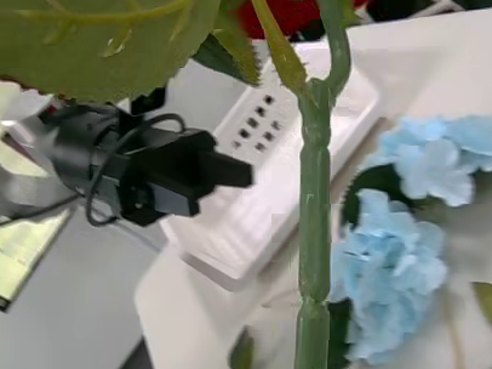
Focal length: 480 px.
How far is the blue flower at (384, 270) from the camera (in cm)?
45.3
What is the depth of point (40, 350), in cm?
246.5
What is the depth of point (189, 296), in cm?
83.5
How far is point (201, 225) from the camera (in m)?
0.880
